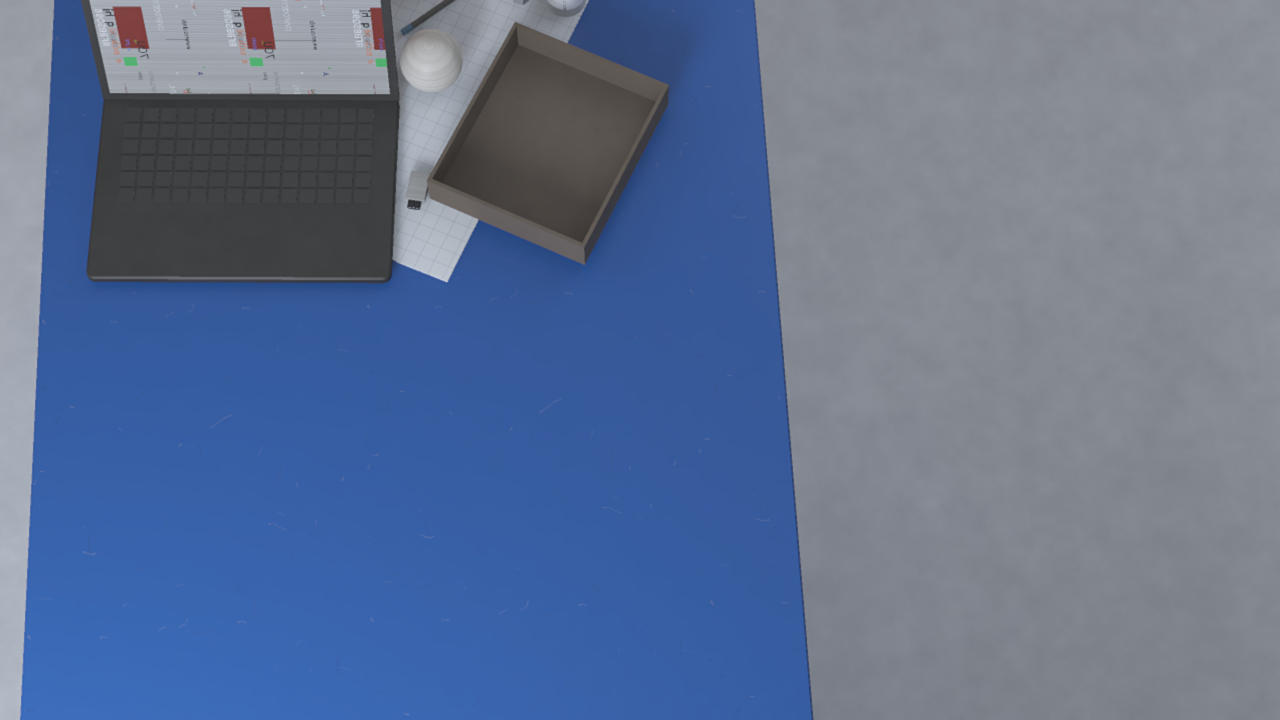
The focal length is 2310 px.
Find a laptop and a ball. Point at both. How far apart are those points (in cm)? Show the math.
Laptop: pixel (244, 141), depth ≈ 244.4 cm
Ball: pixel (431, 60), depth ≈ 242.5 cm
Difference in the image plane ≈ 21.6 cm
Depth difference = 244.4 − 242.5 = 1.9 cm
Total distance = √(difference in the image plane² + depth difference²) = √(21.6² + 1.9²) = 21.7 cm
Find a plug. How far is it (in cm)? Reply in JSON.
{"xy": [417, 190], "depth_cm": 242.9}
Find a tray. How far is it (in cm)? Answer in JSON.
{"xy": [548, 142], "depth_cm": 245.6}
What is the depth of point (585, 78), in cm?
248.5
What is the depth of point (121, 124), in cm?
245.3
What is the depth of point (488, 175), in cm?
244.2
